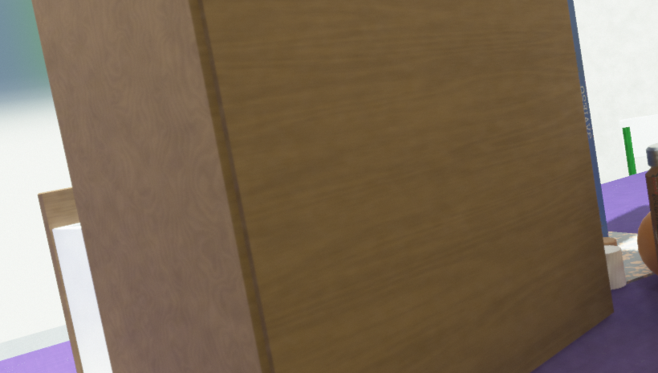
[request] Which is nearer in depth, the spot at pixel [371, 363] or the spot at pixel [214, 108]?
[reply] The spot at pixel [214, 108]
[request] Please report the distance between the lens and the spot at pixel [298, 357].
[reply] 0.276 m
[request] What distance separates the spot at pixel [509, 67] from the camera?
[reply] 0.399 m
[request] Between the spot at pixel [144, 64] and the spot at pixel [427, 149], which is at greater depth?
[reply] The spot at pixel [427, 149]
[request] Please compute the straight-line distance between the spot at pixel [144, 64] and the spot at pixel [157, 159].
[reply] 0.045 m
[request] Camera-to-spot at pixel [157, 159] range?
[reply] 0.302 m
